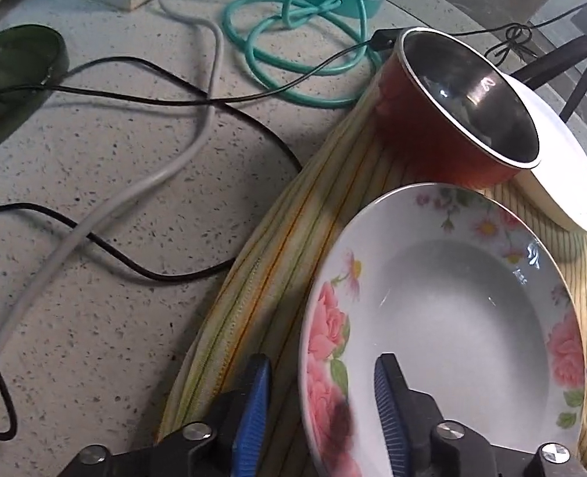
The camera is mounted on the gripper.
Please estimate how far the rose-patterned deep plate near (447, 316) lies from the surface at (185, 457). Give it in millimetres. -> 150 mm.
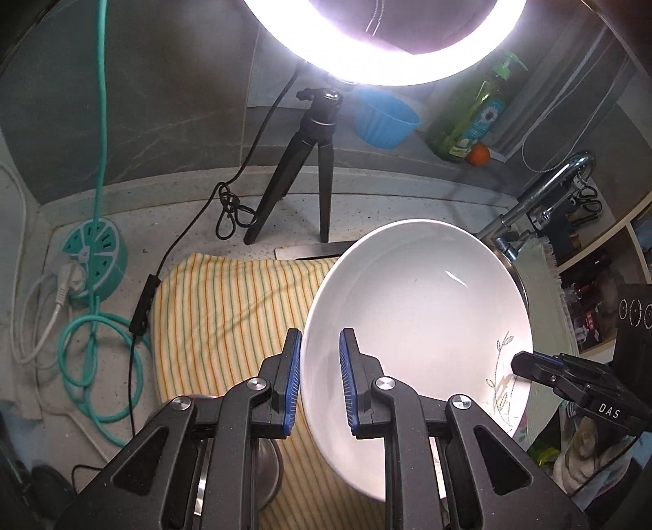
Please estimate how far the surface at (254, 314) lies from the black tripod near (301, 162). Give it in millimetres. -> 159 mm.
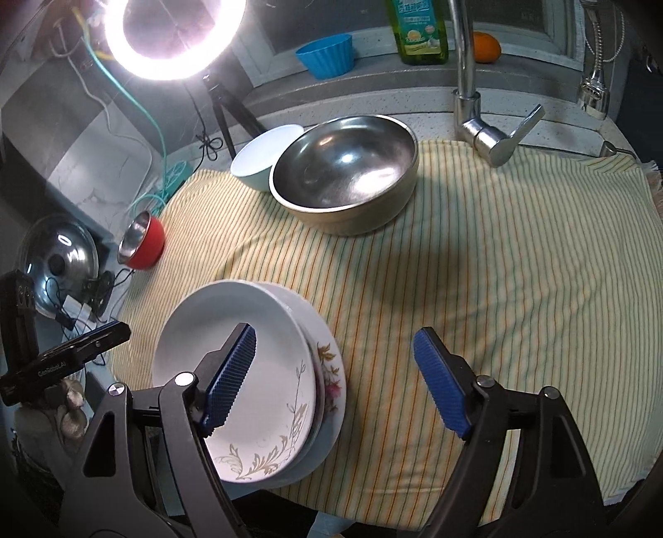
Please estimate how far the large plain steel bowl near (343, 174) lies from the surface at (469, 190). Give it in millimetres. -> 139 mm.
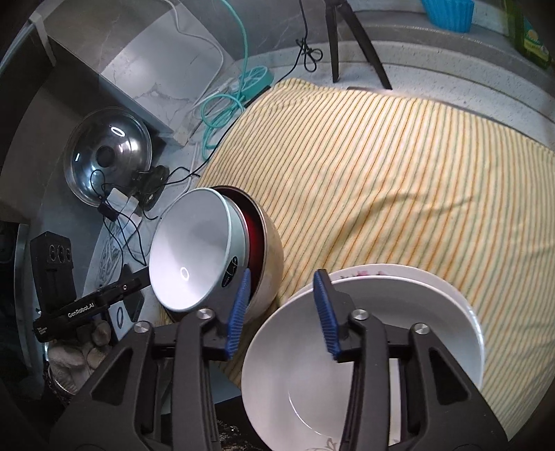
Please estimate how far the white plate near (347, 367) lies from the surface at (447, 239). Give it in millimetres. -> 141 mm.
